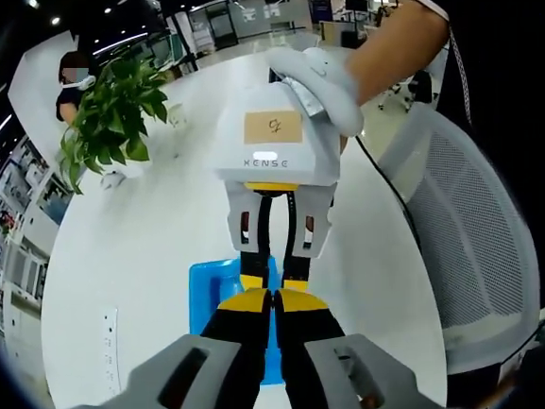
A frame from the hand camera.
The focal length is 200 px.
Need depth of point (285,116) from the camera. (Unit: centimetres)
Around 8.4 cm

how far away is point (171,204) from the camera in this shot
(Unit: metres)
Around 0.410 m

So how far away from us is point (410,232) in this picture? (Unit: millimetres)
Around 272 mm

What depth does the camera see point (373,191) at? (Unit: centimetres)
Around 33.2 cm

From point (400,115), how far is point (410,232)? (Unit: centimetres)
Around 196.4 cm

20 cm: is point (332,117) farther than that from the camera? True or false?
False

